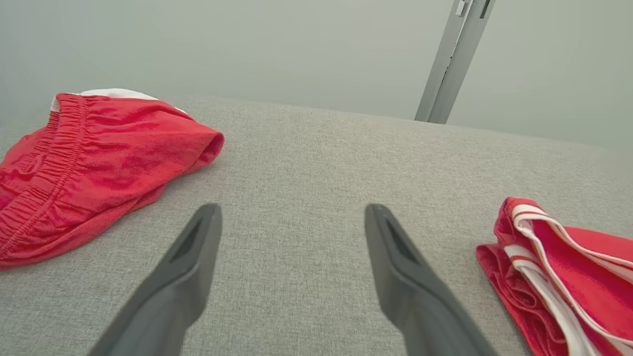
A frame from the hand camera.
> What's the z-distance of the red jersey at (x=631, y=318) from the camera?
8.5 inches
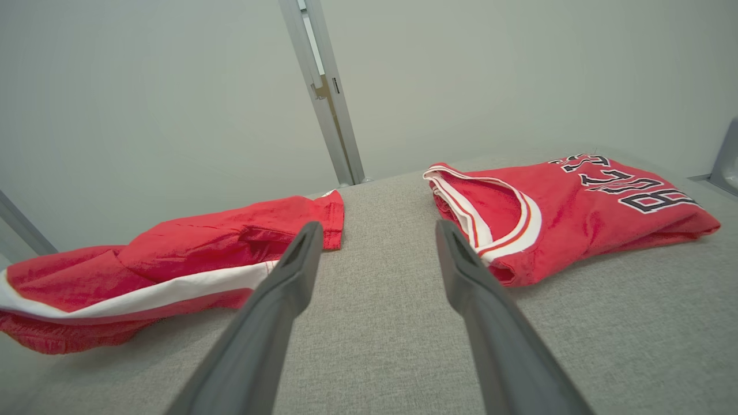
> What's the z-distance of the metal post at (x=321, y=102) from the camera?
27.1 inches
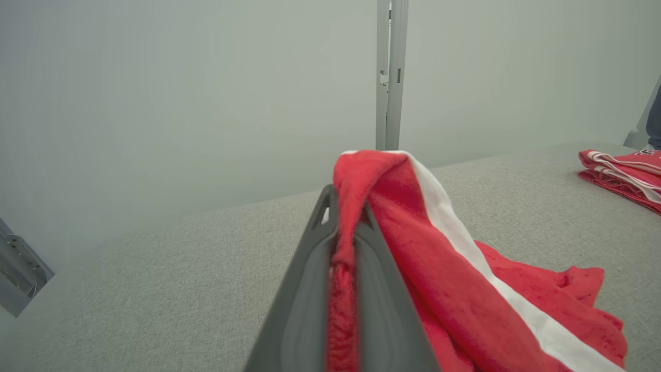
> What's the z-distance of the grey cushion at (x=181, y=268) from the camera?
11.5 inches
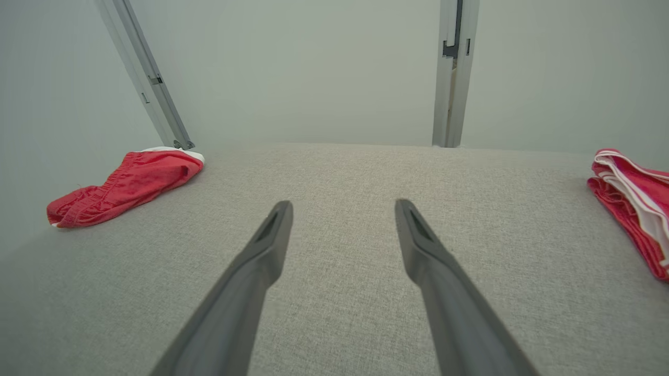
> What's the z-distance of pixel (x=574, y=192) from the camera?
11.3 inches
